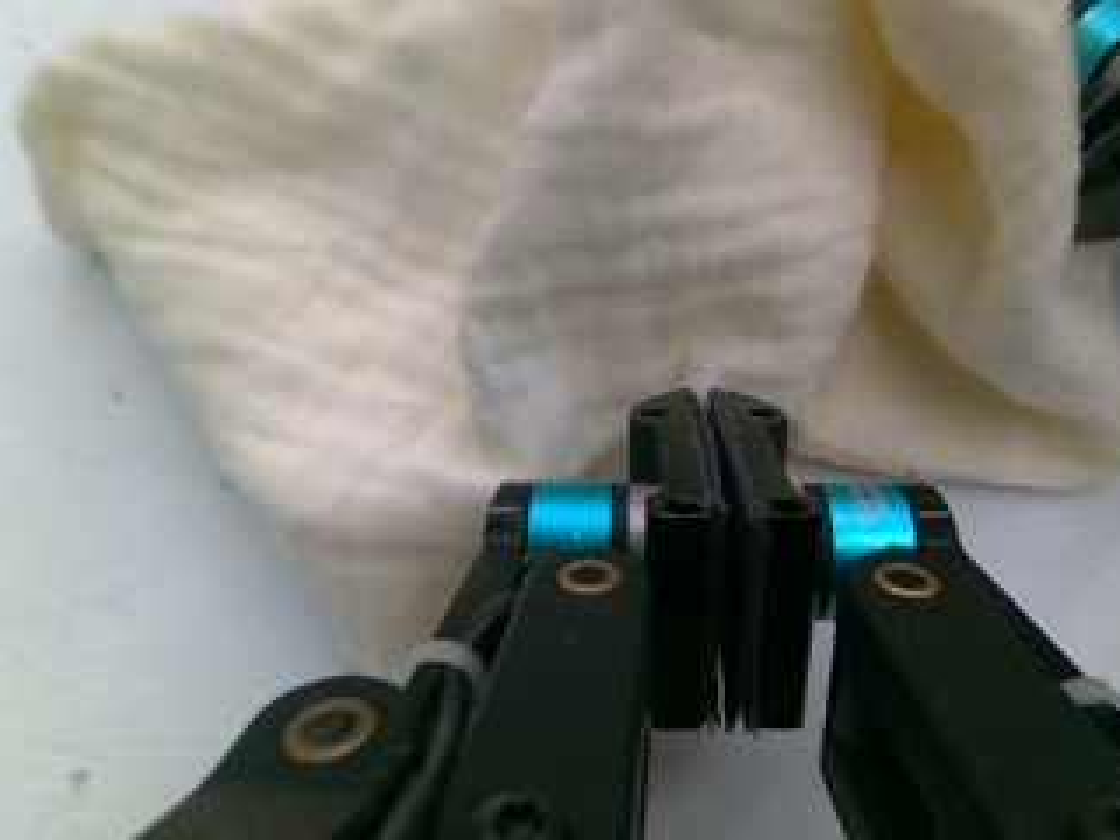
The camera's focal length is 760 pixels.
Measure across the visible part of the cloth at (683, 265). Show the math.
Actual span ≈ 13.5 cm
Endpoints: (174, 369), (1076, 185)
Apparent span = √((1076 - 174)² + (369 - 185)²) = 921 px
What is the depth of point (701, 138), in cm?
10.2
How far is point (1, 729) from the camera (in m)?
0.114
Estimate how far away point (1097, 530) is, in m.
0.124
